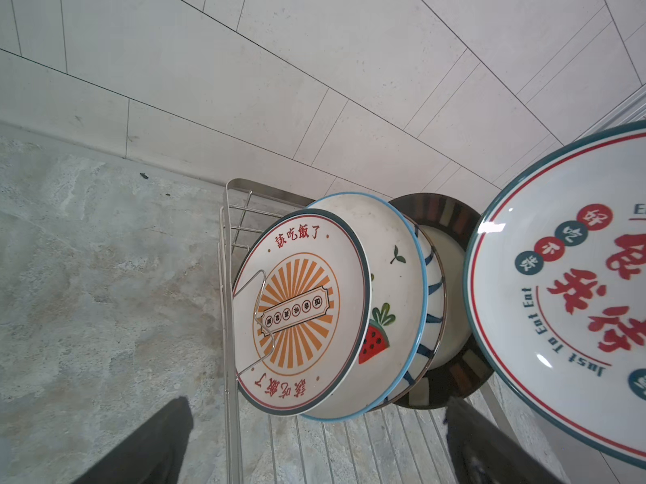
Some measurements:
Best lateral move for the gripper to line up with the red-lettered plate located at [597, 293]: right.
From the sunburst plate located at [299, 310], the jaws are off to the right as seen in the photo.
